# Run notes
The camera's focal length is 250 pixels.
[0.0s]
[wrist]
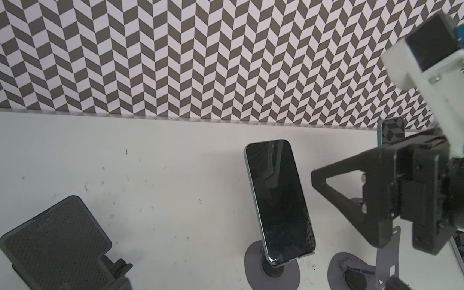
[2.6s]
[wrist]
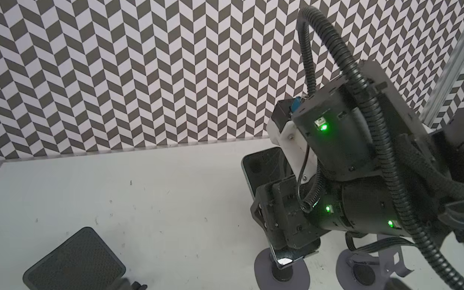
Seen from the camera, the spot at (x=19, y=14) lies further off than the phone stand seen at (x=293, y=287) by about 9 cm.
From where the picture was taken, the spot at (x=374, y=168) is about 16 cm away.
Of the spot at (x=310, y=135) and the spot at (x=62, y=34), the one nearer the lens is the spot at (x=310, y=135).
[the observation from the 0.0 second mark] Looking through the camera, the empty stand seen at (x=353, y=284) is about 36 cm away.
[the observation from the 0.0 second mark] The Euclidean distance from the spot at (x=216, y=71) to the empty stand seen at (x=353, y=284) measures 45 cm.
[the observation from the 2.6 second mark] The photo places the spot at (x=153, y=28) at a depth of 50 cm.
